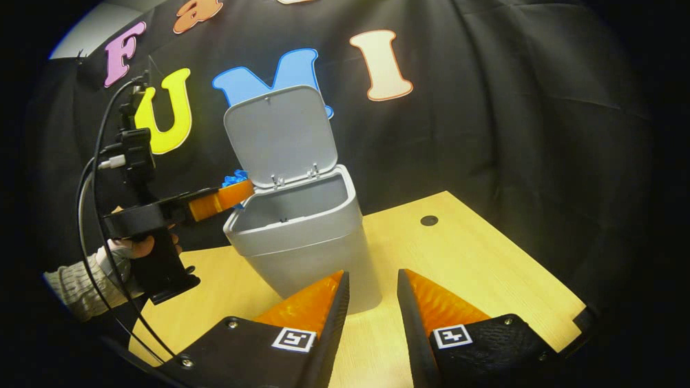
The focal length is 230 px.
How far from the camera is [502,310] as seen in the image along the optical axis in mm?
290

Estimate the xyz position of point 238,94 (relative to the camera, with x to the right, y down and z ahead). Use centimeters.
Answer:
(-35.5, -35.3, 58.5)

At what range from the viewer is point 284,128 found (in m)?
0.393

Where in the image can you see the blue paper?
(235, 178)

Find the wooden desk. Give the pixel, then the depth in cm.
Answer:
[461,257], 47.3 cm

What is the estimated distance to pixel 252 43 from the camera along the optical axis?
0.515 metres

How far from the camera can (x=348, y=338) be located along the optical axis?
1.132 feet

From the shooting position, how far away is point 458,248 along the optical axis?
1.661 feet

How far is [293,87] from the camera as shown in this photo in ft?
1.131

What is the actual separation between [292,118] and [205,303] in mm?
593

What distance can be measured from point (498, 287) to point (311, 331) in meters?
0.458

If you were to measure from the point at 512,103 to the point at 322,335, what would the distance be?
861 millimetres

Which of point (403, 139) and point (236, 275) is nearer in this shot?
point (236, 275)

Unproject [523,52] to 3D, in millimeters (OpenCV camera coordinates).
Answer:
(569, -524, 391)

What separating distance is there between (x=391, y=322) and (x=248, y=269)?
1.442 ft

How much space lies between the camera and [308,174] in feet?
1.458

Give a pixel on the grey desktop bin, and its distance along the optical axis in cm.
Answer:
[302, 237], 29.8 cm

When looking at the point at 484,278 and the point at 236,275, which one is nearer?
the point at 484,278

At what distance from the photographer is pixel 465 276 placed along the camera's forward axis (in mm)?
415

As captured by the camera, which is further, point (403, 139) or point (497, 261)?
point (403, 139)
